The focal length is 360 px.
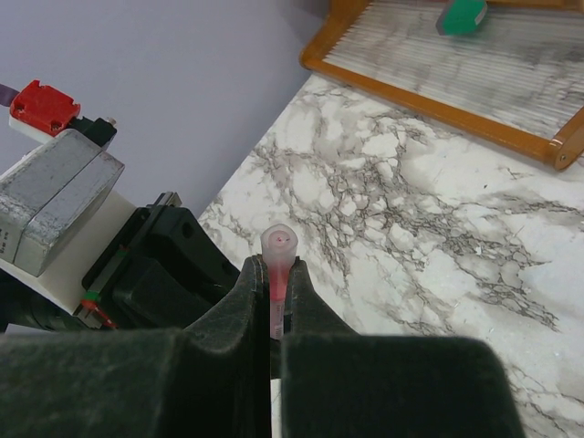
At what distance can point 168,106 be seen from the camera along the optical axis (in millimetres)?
621

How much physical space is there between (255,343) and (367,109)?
50.4 cm

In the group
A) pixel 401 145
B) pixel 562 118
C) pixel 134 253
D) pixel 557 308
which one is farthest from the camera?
pixel 401 145

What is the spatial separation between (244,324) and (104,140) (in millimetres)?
100

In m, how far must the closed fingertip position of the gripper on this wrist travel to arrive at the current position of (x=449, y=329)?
0.25

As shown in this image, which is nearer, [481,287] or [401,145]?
[481,287]

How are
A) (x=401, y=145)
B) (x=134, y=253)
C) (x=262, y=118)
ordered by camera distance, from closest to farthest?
(x=134, y=253) → (x=401, y=145) → (x=262, y=118)

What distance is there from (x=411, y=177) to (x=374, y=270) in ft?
0.40

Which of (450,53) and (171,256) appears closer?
(171,256)

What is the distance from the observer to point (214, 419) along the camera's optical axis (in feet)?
0.18

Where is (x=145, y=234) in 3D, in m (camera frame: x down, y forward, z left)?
(0.006, 0.168, 0.070)

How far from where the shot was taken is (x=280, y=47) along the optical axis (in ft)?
2.20

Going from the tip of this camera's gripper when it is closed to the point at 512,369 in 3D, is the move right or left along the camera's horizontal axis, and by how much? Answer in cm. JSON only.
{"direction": "right", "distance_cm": 2.5}

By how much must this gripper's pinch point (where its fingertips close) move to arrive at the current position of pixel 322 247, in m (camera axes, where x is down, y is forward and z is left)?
(0.015, 0.320, -0.042)

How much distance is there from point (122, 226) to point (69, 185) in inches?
2.25

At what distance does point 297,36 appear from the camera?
67.6 centimetres

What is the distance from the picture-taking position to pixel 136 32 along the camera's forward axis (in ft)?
1.80

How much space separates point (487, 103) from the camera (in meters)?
0.41

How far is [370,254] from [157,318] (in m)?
0.30

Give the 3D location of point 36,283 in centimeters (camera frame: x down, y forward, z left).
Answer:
(2.4, 13.5, 9.9)

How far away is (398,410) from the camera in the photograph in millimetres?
29

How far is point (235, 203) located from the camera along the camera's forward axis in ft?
2.10

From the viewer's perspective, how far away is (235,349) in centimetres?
6.2

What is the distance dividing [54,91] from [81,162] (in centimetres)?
3.6

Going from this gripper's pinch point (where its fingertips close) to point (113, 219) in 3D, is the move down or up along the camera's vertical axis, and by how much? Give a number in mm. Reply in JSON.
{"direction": "up", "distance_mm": 20}

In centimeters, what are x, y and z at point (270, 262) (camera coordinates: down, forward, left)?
(1.5, 13.5, 0.9)

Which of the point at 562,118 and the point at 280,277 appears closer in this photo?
the point at 280,277
